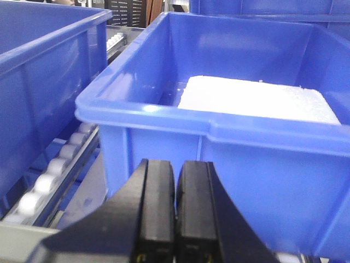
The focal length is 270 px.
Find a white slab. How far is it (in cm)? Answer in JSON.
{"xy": [257, 98], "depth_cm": 45.5}
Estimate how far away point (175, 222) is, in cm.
8.2
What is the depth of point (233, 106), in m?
0.431
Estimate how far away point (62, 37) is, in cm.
43.1
